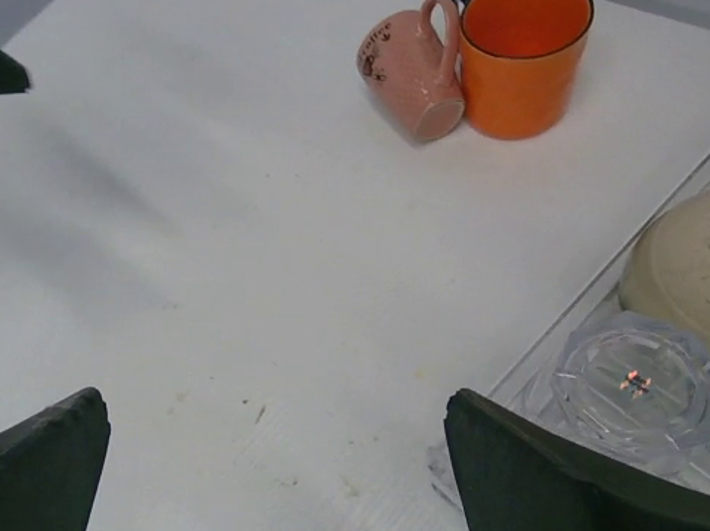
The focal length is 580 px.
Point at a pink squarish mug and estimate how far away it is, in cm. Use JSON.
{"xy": [403, 62], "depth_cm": 44.8}
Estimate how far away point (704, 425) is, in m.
0.23
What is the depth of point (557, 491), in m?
0.09
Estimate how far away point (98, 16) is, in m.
0.69
